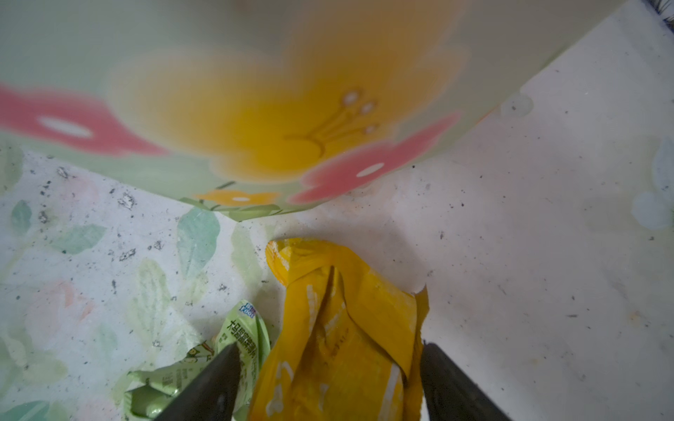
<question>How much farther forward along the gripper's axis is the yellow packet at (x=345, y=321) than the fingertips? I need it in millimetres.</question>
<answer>Roughly 20 millimeters.</answer>
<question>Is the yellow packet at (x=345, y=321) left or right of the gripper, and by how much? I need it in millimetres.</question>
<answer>9 millimeters to the right.</answer>
